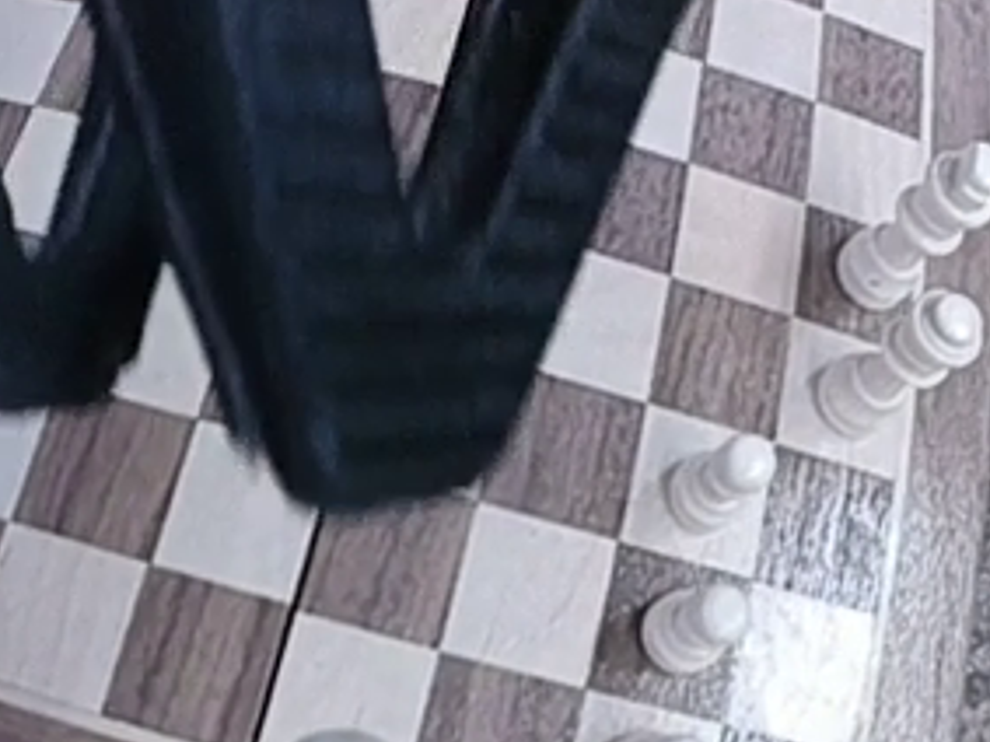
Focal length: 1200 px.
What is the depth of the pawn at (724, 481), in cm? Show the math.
Actual size: about 2.3 cm
Endpoints: (670, 509), (773, 458)
Size in pixels = sqrt((773 - 670)^2 + (509 - 458)^2) = 115 px
Depth = focal length * actual size / size in pixels = 1200 * 2.3 / 115 = 24.0 cm
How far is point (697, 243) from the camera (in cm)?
25.6
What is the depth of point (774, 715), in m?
0.228
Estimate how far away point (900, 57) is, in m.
0.276
